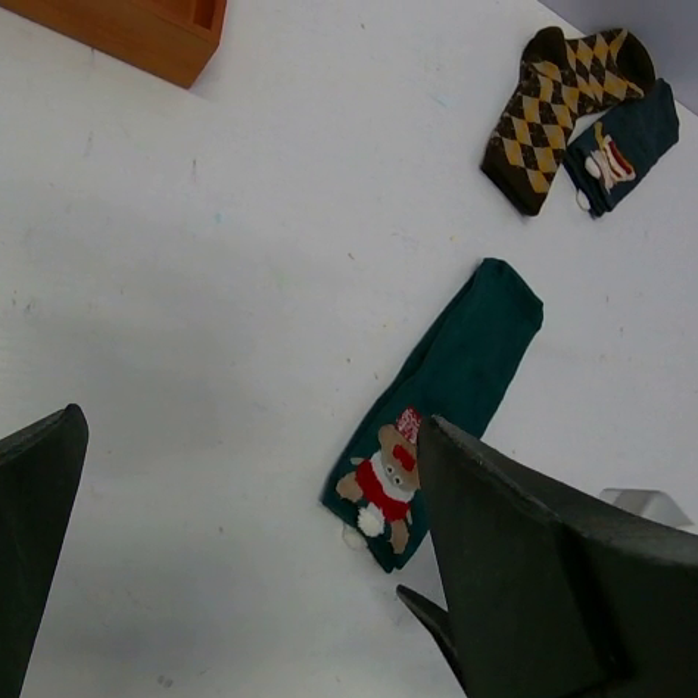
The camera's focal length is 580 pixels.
In the gripper's forward direction, the gap from the tips to the teal fabric @ <457, 376> measures 7.3in.
In the pointing direction, the distance still to close between the jaws and the wooden tray @ <168, 37> is 10.6in.
Aligning the TCP with the teal fabric @ <457, 376> requires a shift to the right.
To be in line with the wooden tray @ <168, 37>, the fingertips should slide 2.3in to the left.
